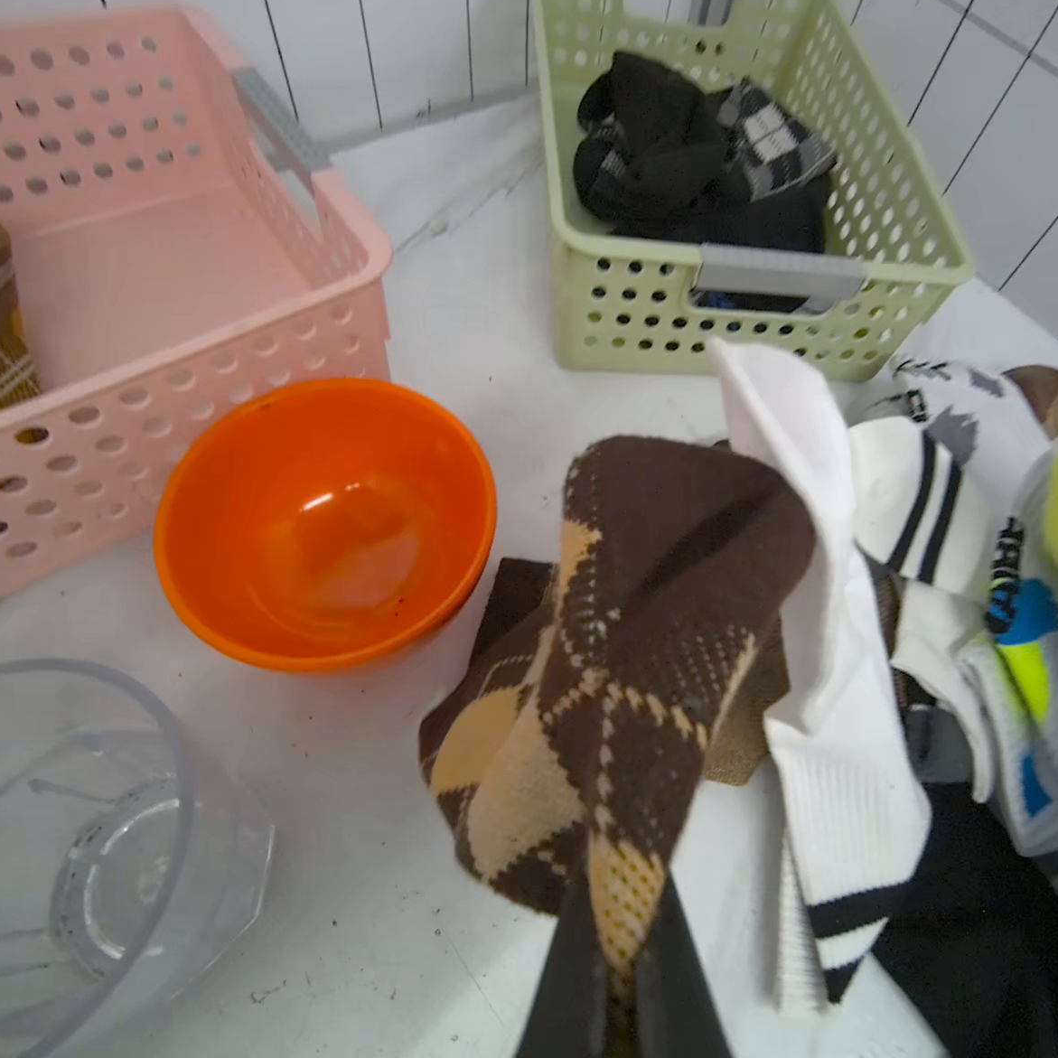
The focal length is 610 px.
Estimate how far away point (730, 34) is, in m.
0.445
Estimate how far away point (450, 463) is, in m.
0.239
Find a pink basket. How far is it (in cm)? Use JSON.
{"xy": [199, 284], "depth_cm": 30.8}
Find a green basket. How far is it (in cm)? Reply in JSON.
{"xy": [632, 324], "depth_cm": 30.5}
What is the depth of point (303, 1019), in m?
0.189
